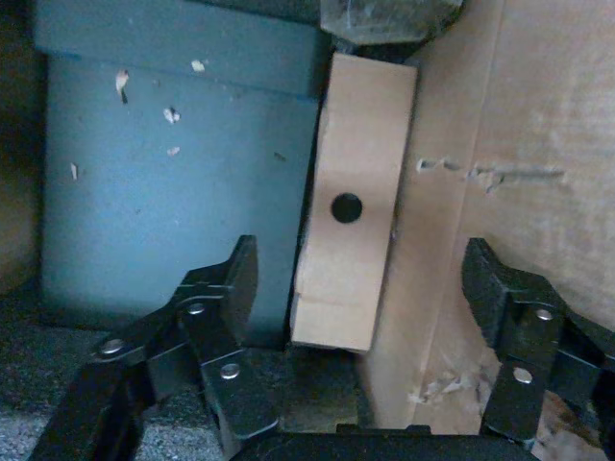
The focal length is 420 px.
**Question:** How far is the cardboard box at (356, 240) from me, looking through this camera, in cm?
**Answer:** It's 24.7 cm away.

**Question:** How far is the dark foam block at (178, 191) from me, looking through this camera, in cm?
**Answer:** It's 28.6 cm away.

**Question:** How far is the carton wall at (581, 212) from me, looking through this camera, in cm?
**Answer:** It's 11.6 cm away.

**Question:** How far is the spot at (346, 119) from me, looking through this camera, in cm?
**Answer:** It's 23.2 cm away.

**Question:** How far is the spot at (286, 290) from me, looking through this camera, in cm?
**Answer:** It's 30.6 cm away.

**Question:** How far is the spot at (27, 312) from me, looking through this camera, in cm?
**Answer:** It's 29.6 cm away.

